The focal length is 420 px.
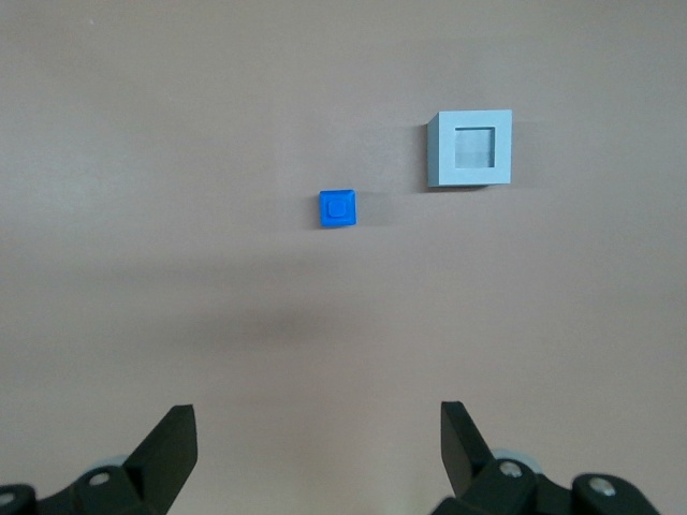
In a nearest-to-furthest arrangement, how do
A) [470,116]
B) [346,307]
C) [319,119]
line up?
[470,116]
[319,119]
[346,307]

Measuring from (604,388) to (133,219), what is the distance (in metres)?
0.764

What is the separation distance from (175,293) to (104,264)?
114mm

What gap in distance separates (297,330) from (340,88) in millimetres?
359

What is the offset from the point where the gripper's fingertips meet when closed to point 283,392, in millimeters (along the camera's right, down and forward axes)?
(-90, 155, 488)

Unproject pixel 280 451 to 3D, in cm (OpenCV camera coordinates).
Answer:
(-10.8, 30.8, 65.7)

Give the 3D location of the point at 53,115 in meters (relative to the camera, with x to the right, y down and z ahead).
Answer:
(-0.423, -0.205, 0.587)

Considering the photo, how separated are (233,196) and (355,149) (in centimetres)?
19.0

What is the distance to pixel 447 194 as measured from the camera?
60.0 centimetres

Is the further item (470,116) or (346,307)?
(346,307)

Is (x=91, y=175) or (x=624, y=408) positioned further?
(x=624, y=408)

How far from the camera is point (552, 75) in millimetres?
575

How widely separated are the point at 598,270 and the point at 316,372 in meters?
0.453

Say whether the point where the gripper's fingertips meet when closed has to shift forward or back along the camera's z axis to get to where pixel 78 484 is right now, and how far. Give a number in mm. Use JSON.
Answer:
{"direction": "back", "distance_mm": 61}

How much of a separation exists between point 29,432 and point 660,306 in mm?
1005

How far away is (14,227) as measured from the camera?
2.000 ft

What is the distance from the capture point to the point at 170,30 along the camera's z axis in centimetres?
57.0

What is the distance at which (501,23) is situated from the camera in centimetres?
56.6

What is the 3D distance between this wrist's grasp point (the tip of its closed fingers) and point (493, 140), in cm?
45.4

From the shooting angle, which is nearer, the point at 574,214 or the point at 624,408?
the point at 574,214

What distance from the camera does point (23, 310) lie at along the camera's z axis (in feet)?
2.059

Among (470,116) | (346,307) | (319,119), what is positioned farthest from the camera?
(346,307)

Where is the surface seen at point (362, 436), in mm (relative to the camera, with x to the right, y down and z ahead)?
(22, 282, 652)

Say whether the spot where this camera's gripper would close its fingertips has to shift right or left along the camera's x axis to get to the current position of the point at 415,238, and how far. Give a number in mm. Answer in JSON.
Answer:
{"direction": "right", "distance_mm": 109}

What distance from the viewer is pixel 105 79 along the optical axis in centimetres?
58.0

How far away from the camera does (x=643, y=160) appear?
59.1 centimetres

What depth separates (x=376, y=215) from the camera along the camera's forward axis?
1.984 ft
